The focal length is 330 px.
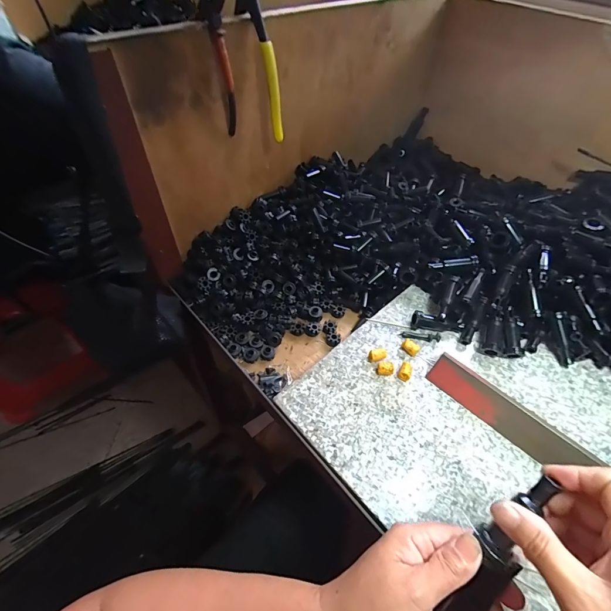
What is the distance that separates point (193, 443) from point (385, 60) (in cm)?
114.1

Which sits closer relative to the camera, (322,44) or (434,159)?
(322,44)

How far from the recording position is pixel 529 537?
0.643 ft

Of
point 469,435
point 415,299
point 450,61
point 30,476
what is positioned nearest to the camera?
point 469,435

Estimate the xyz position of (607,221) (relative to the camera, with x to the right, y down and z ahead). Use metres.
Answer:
(0.418, -0.116, 0.455)

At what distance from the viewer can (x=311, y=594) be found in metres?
0.235

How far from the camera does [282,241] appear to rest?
485 mm

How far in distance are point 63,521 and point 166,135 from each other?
3.868ft

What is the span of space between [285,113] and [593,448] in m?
0.559

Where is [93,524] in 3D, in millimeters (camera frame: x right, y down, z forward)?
(-629, 650, 978)

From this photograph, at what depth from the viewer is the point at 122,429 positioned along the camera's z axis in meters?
1.163

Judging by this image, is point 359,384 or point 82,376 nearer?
point 359,384

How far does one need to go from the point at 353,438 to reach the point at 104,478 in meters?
1.053

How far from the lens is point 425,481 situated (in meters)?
0.330

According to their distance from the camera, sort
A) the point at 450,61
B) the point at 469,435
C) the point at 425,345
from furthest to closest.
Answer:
the point at 450,61, the point at 425,345, the point at 469,435

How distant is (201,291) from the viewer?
46.2 cm

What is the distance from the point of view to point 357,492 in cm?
32.1

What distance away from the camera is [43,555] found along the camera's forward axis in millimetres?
937

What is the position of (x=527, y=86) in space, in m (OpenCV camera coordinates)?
(0.374, -0.369, 0.556)

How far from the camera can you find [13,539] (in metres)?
0.950

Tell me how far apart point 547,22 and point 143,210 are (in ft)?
2.132

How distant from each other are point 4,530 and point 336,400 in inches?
48.21
